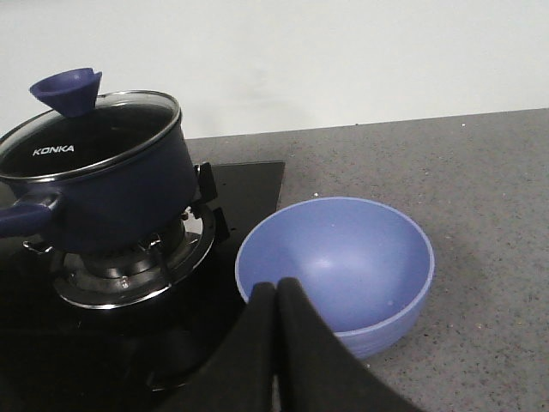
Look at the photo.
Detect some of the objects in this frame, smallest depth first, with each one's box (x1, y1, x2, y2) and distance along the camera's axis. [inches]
dark blue cooking pot: [0, 69, 196, 253]; 13.1 in
blue plastic bowl: [30, 68, 102, 118]; 14.7 in
blue plastic bowl: [235, 197, 434, 358]; 14.9 in
black gas stove: [0, 162, 284, 412]; 15.0 in

